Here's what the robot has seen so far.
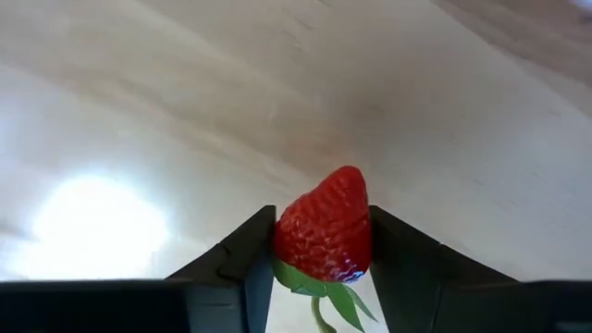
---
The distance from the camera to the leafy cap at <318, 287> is nine centimetres.
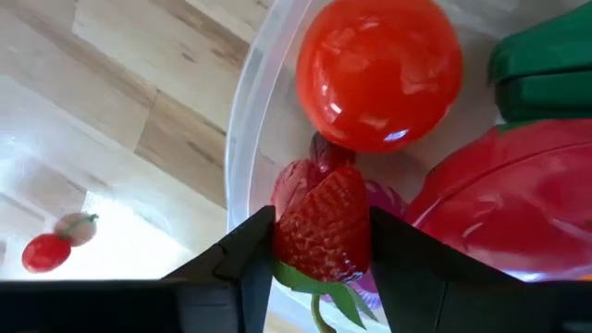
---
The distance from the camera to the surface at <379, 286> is nine centimetres.
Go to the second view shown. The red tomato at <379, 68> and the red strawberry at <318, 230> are five centimetres apart.
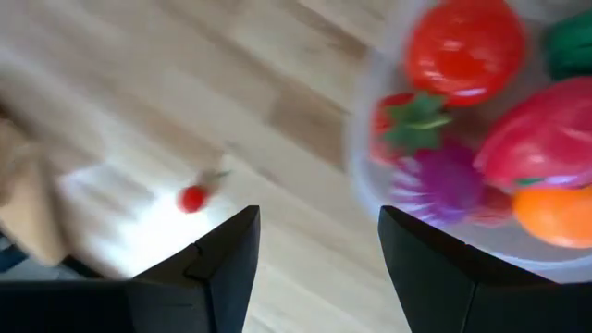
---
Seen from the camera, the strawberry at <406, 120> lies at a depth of sixteen centimetres.
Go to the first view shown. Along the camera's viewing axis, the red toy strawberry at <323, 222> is nine centimetres out.
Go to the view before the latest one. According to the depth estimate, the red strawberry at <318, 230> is nine centimetres from the camera.
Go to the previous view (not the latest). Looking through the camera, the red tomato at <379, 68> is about nine centimetres away.
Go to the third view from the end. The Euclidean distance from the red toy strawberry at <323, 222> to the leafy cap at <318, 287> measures two centimetres.
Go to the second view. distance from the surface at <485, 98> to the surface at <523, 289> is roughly eleven centimetres
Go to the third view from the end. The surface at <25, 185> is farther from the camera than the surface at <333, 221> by five centimetres.
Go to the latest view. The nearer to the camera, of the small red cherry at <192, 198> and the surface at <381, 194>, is the surface at <381, 194>.
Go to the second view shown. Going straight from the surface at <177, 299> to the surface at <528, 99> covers eleven centimetres.
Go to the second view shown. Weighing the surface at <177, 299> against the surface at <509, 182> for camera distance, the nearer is the surface at <177, 299>.
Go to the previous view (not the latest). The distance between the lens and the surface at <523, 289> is four centimetres.
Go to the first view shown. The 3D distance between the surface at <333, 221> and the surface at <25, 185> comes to fourteen centimetres.
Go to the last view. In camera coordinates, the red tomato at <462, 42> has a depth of thirteen centimetres.
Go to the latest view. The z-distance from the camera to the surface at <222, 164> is twenty-six centimetres.
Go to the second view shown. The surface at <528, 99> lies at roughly ten centimetres from the camera.
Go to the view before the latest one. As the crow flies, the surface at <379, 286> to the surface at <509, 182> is five centimetres.
